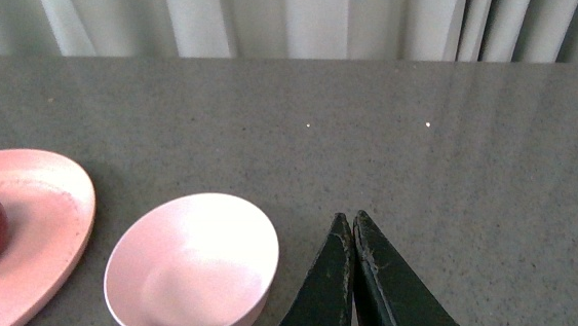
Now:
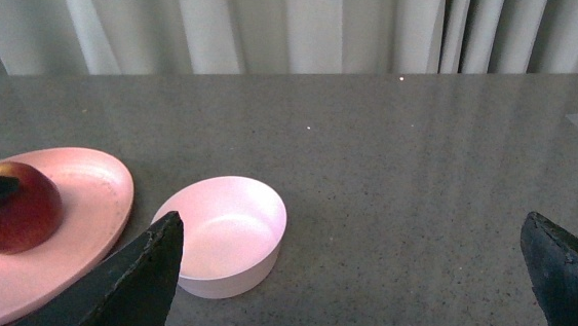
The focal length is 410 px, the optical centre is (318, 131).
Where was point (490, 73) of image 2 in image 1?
[514, 62]
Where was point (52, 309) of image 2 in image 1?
on the gripper
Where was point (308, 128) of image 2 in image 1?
[307, 125]
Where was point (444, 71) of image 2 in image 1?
[462, 58]
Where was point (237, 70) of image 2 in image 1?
[228, 53]
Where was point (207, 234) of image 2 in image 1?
[183, 268]
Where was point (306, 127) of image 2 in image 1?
[305, 124]
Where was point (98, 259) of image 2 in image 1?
[44, 299]
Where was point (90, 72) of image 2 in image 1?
[62, 53]
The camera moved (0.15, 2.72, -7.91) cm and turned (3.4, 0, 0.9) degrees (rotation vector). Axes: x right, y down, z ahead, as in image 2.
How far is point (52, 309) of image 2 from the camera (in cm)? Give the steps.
Same point in image 1: it moves with the camera, so can't triangulate
Depth by eye ≈ 6.7 cm
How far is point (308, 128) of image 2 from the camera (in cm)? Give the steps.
Same point in image 1: (307, 125)
Lens distortion: small
Without the rotation = (307, 125) rotated by (-3.4, 0, -0.9) degrees = (307, 150)
Shift in y = 150 − 128 = 22 px
Pixels from centre = 150 − 131 = 19 px
Depth = (focal length × move down − pixels from centre × move ahead) ÷ shift = (410 × 2.72 − 19 × (-7.91)) ÷ 22 = (1115.2 − (-150.29)) ÷ 22 = 1265.49 ÷ 22 = 57.5 cm
